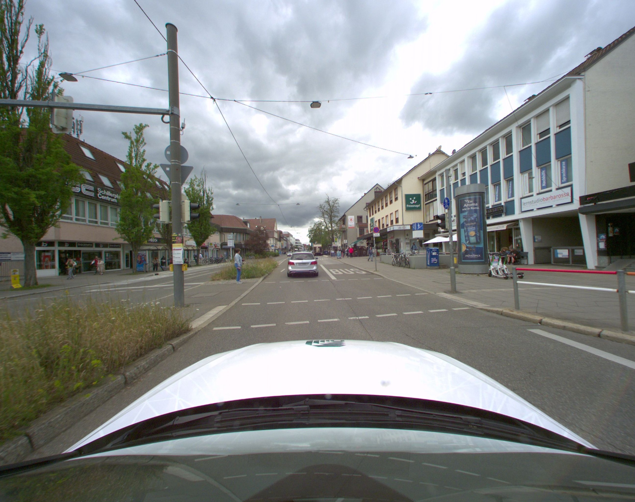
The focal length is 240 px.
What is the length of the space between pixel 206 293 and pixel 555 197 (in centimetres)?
1900

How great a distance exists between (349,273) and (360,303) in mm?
8685

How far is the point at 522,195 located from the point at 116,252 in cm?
4102

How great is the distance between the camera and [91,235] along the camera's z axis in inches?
908

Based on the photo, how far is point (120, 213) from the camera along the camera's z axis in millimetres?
22148

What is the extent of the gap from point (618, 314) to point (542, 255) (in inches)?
564

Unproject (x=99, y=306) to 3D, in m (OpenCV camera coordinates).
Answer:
(-3.11, 0.78, 3.32)

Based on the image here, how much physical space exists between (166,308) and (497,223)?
21.6 m

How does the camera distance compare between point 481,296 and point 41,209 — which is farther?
point 41,209

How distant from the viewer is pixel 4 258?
1786 cm

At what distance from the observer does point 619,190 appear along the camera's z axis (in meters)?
10.7

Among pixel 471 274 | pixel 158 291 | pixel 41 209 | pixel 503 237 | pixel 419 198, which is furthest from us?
pixel 419 198

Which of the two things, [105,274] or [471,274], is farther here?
[105,274]

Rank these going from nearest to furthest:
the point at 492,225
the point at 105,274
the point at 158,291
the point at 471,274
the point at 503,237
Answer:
the point at 158,291 → the point at 471,274 → the point at 492,225 → the point at 503,237 → the point at 105,274

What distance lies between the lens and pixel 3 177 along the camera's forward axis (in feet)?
40.1

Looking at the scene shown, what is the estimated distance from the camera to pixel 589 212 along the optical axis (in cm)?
1207

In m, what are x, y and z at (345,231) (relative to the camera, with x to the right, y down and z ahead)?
(6.12, -4.67, 62.79)

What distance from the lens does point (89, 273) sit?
2334cm

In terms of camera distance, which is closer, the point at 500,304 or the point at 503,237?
the point at 500,304

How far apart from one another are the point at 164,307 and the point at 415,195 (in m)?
30.2

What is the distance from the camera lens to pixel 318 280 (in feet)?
38.8

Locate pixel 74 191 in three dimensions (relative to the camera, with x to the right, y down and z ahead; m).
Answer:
(-15.59, -3.61, 14.98)

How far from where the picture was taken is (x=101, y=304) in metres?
3.01
